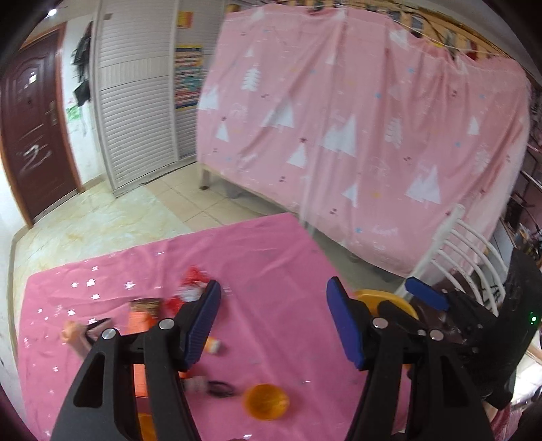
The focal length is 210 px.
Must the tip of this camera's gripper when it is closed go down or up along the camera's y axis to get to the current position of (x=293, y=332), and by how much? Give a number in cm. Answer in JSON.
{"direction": "down", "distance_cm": 8.8}

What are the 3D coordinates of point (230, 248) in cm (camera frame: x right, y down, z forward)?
(-6.4, 2.7, 31.7)

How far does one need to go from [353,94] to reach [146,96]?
163.9cm

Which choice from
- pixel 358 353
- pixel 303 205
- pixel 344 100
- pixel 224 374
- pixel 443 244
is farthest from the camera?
pixel 303 205

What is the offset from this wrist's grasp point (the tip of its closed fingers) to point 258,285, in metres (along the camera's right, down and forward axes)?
(-0.019, 0.039, 0.145)

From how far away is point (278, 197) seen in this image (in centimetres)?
125.6

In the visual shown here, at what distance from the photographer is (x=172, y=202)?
5.193 ft

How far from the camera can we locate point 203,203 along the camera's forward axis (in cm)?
160.6

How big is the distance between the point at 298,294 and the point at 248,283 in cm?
7.0

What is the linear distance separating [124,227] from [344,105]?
166.9 cm

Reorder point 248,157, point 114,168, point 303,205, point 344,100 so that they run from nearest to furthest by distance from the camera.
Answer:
point 344,100 → point 303,205 → point 248,157 → point 114,168

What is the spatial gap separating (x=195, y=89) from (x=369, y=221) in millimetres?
2005

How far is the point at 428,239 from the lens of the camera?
0.86 meters

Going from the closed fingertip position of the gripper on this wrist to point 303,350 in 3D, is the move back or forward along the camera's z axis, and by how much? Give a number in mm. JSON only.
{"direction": "forward", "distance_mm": 83}

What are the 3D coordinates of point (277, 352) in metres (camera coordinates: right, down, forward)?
(0.006, 0.139, 0.210)

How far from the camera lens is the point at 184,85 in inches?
60.47

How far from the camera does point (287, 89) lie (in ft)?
3.15

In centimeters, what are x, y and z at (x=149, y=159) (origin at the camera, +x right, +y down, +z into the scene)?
(-118.7, -68.7, 166.9)

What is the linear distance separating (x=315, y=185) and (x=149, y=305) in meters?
1.02

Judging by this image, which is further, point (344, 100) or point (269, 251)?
point (344, 100)

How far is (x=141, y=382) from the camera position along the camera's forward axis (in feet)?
0.40

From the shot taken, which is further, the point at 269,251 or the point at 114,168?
the point at 114,168

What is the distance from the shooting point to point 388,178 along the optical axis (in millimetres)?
903

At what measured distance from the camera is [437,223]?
2.723 feet

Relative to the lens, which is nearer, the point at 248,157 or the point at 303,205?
the point at 303,205

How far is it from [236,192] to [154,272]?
1.46m

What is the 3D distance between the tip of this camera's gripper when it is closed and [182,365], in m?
0.08
